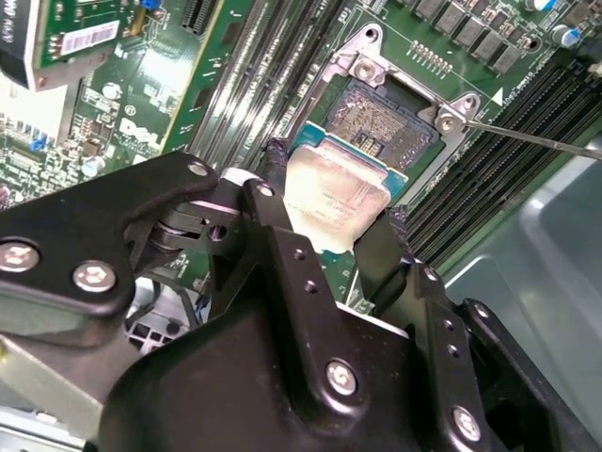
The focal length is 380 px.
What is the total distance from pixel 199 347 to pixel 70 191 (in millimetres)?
42

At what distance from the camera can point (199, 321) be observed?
23.0 cm

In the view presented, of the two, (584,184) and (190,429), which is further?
(584,184)

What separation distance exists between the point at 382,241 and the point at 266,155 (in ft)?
0.179

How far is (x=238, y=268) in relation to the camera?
97mm

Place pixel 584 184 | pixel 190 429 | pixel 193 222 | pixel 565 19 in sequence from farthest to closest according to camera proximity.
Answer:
1. pixel 584 184
2. pixel 565 19
3. pixel 193 222
4. pixel 190 429

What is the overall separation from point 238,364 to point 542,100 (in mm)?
180

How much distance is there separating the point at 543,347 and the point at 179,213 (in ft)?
0.520

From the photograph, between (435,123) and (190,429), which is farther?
(435,123)

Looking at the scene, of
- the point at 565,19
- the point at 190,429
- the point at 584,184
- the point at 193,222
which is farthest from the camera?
the point at 584,184

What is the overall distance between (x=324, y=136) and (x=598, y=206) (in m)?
0.131

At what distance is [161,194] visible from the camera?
0.088 meters

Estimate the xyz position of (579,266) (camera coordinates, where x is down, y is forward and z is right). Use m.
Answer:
(0.019, 0.160, 0.122)

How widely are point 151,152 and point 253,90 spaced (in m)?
0.066

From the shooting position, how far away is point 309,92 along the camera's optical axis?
0.173 meters

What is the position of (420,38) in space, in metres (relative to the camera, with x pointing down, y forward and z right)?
(-0.080, 0.159, 0.052)

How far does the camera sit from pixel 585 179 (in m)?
0.179

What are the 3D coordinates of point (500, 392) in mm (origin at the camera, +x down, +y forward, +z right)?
(42, 93, 51)

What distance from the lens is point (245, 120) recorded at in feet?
0.593

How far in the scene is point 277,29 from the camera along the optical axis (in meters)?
0.158

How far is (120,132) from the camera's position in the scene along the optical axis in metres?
0.191

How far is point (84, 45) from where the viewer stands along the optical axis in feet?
0.396

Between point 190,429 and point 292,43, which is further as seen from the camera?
point 292,43
